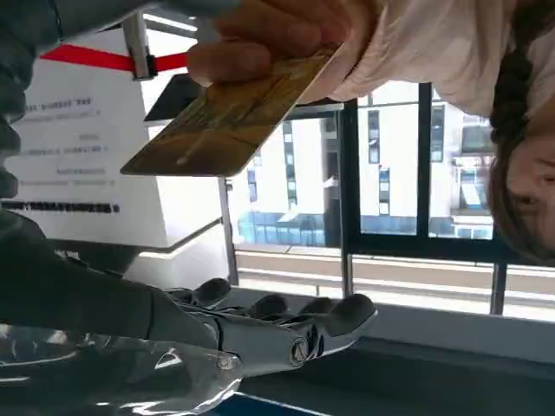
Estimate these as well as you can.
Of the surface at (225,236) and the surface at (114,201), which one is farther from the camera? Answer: The surface at (225,236)
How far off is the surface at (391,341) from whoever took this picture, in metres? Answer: Roughly 3.10m
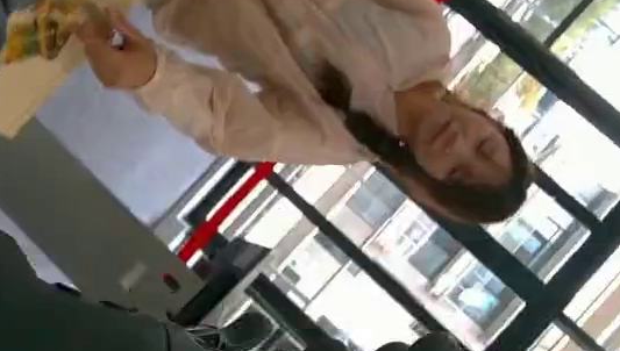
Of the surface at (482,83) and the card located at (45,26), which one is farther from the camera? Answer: The surface at (482,83)
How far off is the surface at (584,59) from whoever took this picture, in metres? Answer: Roughly 3.38m
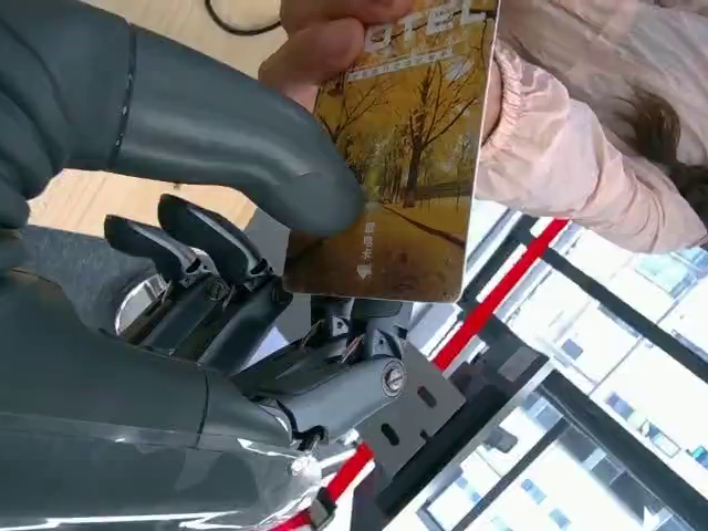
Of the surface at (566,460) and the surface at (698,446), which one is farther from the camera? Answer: The surface at (566,460)
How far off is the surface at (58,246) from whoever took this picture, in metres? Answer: Roughly 1.27m
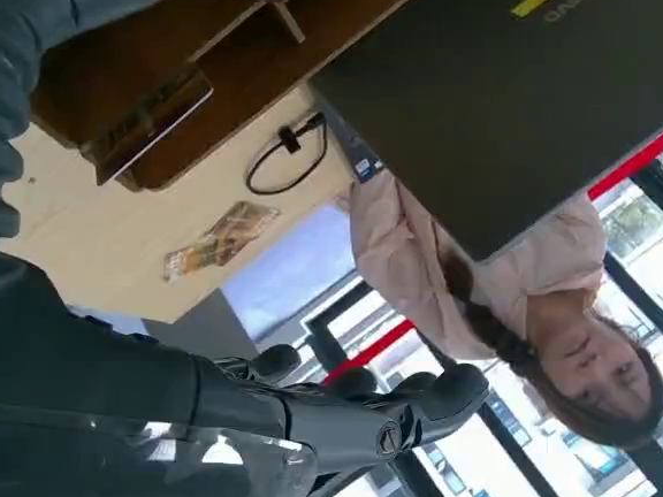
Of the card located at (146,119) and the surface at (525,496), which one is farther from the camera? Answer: The surface at (525,496)
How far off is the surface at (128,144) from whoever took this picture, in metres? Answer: Roughly 0.19m
